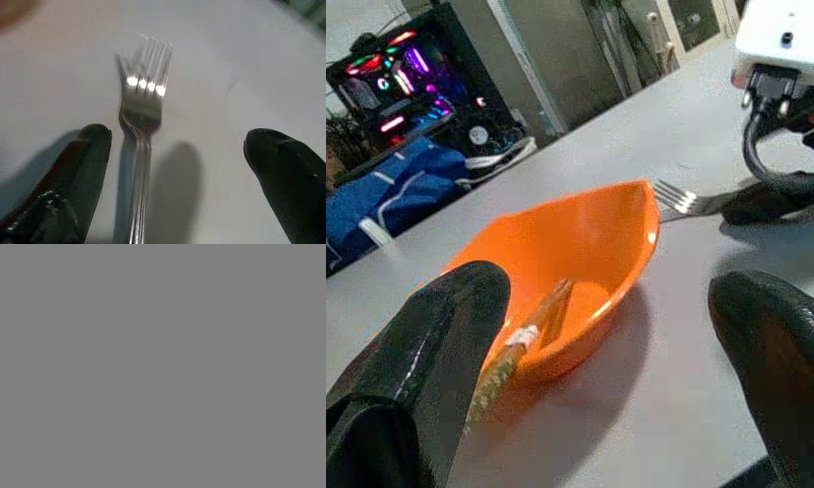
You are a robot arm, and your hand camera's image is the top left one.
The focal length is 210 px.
What depth does the camera see the silver metal fork at column 144, row 122 at?
116 mm
What's the z-distance of point column 101, row 107 from the camera?
115 mm
Give the depth of point column 302, row 196 relative to the camera.
66 mm
Give me the range from the camera to point column 83, row 175.
68 mm
Could you estimate how far point column 133, row 195 is from the camera?
94 mm
